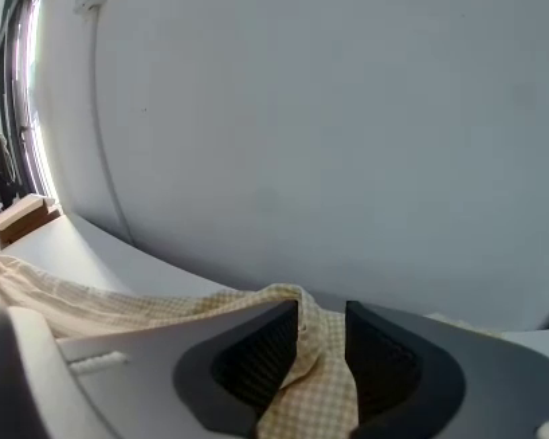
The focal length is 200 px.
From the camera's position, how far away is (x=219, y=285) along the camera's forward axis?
0.792 ft

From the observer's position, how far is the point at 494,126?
0.377 ft

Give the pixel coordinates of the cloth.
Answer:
(308, 406)

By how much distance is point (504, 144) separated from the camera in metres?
0.116

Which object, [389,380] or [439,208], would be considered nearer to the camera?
[389,380]

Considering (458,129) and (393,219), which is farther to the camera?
(393,219)

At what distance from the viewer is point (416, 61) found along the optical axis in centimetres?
12.7

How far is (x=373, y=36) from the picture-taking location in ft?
0.438

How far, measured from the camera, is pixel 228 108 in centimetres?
22.1

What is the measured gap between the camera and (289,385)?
13.1cm

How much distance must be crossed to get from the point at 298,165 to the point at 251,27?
164 millimetres

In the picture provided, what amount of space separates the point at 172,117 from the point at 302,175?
0.652 feet

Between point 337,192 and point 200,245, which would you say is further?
point 200,245

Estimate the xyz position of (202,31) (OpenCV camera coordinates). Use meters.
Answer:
(-0.100, -0.220, 0.189)

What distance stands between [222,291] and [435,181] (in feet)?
0.849

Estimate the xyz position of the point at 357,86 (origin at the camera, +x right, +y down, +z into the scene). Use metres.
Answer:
(0.076, -0.129, 0.161)

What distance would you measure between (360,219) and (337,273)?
8.6cm

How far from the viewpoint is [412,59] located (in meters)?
0.128
